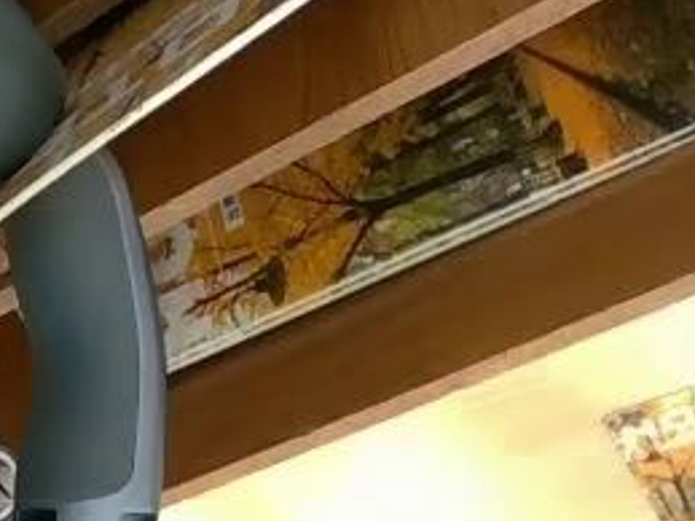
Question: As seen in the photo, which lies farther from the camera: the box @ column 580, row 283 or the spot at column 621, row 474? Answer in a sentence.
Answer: The spot at column 621, row 474 is farther.

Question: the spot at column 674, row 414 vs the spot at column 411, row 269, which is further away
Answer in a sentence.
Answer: It would be the spot at column 674, row 414.

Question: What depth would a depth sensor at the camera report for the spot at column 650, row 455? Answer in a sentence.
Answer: Its depth is about 40.7 cm.

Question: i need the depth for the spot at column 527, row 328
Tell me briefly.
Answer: Roughly 14.4 cm from the viewpoint.

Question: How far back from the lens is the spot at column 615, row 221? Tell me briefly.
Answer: Looks like 14.9 cm.

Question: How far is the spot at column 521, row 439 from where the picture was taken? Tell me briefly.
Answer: Somewhere near 39.6 cm.

